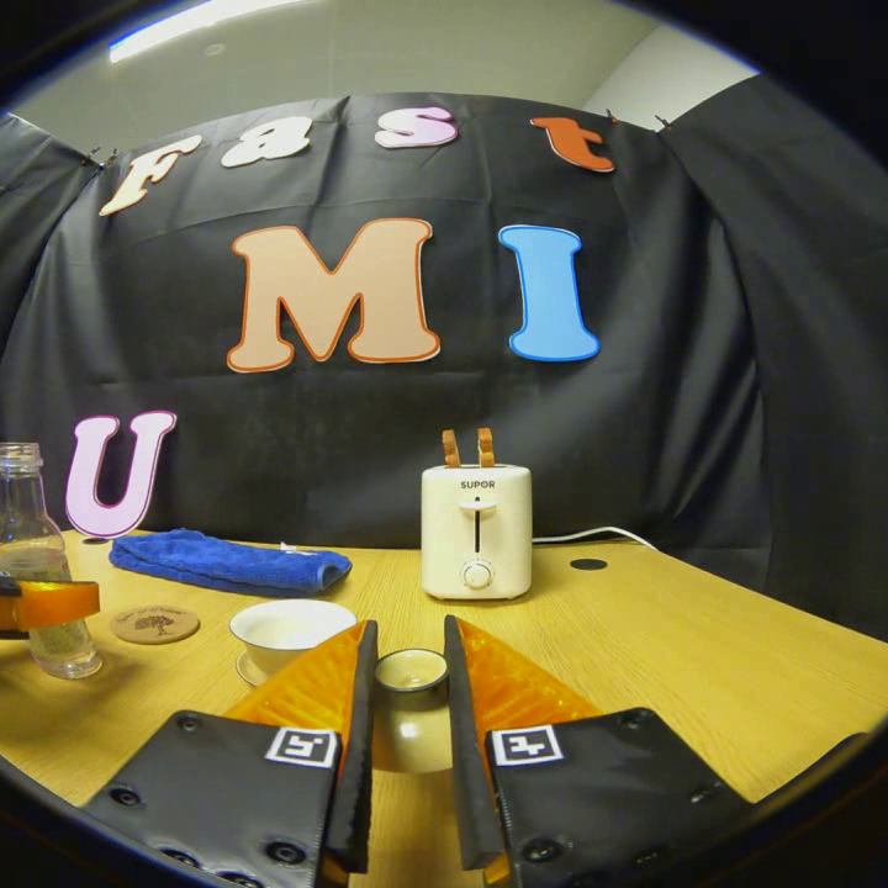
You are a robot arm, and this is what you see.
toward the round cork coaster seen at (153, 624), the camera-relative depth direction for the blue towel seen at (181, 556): closer
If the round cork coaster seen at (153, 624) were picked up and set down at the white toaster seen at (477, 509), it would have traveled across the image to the right.
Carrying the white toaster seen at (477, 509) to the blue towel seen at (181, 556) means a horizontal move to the left in the frame.
